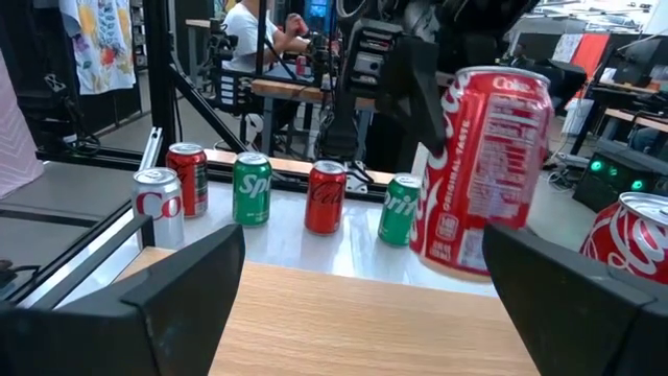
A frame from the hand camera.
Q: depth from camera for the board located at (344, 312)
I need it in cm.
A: Approximately 25.8 cm.
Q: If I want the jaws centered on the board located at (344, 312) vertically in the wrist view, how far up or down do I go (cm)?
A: Down 12.5 cm.
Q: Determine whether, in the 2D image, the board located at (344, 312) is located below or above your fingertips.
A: Below.
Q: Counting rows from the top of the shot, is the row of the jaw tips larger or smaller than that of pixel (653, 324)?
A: Smaller.
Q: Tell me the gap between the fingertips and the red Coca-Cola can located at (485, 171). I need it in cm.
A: Approximately 11.8 cm.
